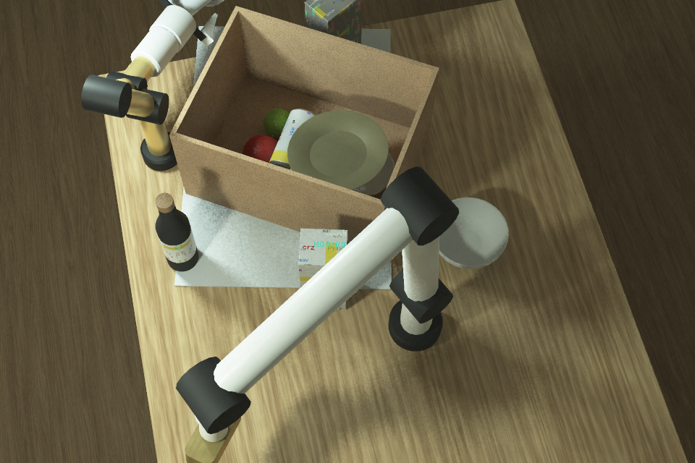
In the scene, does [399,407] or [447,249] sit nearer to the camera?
[399,407]

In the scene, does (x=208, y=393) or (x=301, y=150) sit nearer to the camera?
(x=208, y=393)

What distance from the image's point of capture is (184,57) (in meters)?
3.098

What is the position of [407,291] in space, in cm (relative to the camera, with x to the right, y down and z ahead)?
(9.9, 9.7, 170.3)

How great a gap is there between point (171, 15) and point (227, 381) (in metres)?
0.832

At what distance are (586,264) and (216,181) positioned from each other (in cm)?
71.1

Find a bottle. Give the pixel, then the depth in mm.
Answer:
(175, 234), 1823 mm

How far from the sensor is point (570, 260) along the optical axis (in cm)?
197.3

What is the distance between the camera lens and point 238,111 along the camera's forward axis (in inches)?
82.91

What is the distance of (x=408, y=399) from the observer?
1.853 meters

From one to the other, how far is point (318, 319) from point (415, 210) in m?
0.202

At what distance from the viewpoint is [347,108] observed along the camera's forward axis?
2.110 m

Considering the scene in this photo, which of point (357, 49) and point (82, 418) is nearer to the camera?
point (357, 49)

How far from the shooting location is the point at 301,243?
1763mm

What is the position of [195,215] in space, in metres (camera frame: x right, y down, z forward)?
(-0.291, -0.030, 2.006)

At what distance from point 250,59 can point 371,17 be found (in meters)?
1.160

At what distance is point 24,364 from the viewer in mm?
2682

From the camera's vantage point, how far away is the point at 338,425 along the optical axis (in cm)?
183.2
